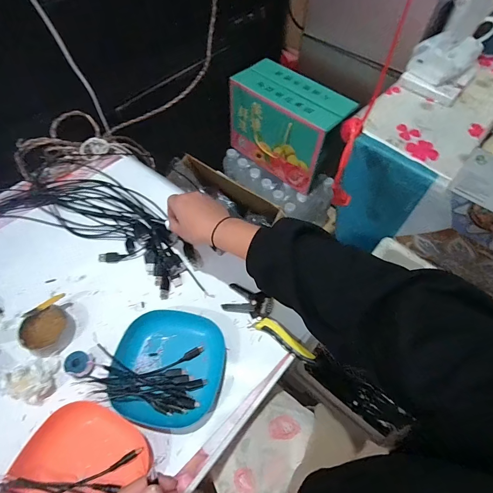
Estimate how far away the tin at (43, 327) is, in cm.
44.9
